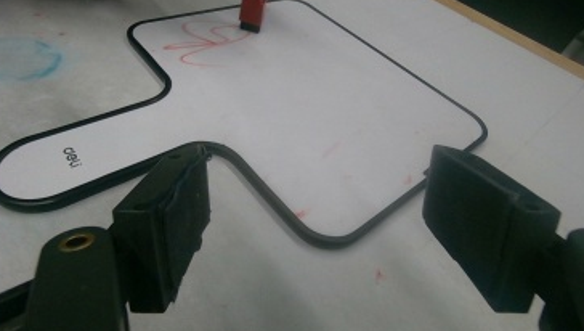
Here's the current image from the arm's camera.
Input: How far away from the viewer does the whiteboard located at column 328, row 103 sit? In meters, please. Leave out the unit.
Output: 0.213
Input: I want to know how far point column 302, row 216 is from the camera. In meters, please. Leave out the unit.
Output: 0.153
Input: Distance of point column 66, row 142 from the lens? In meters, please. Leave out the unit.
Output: 0.156
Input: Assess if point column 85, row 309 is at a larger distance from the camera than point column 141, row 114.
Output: No.
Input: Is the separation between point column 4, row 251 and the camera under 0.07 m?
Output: No.
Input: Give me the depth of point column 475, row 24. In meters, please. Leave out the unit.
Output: 0.359
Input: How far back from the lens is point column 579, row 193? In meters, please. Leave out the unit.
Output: 0.206
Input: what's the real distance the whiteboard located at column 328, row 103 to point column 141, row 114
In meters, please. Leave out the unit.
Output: 0.106
